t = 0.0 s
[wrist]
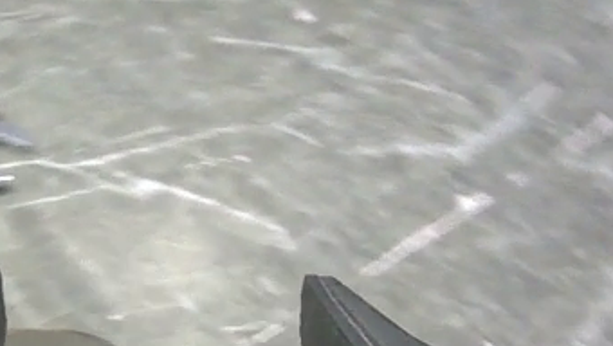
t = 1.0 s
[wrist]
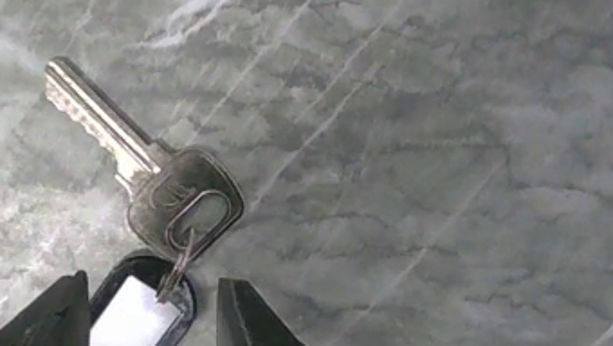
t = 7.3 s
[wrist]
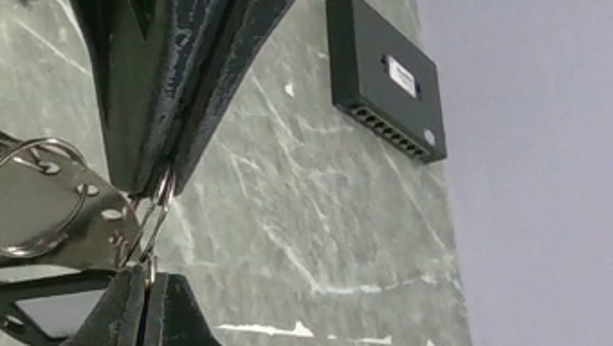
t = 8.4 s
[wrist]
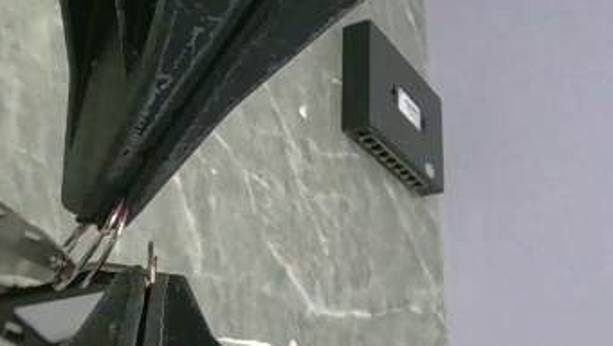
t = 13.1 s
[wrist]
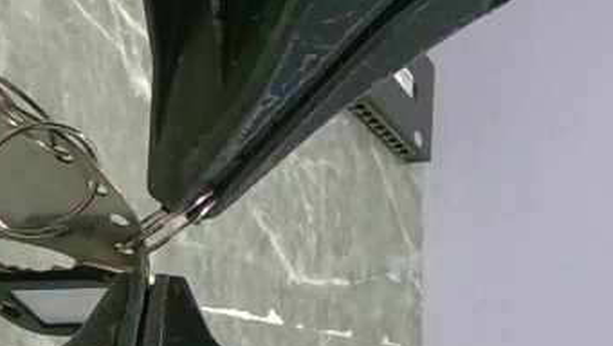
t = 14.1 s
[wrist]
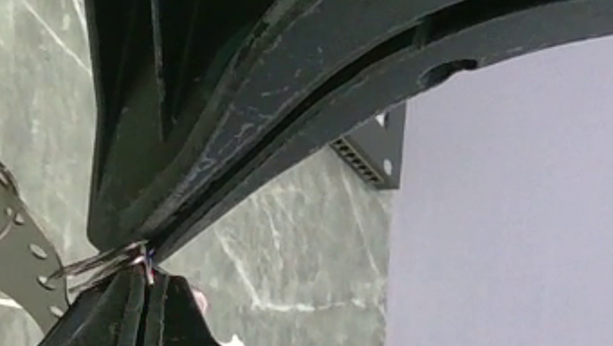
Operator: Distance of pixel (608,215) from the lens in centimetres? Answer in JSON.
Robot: {"estimate_cm": 73.5}
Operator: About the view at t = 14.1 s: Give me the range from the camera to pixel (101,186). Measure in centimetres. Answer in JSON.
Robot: {"estimate_cm": 15.7}
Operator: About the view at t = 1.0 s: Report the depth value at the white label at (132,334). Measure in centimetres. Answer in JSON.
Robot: {"estimate_cm": 17.4}
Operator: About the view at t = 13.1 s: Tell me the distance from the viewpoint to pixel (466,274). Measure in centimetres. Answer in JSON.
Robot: {"estimate_cm": 77.2}
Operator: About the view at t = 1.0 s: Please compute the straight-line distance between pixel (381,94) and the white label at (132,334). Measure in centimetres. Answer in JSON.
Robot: {"estimate_cm": 7.6}
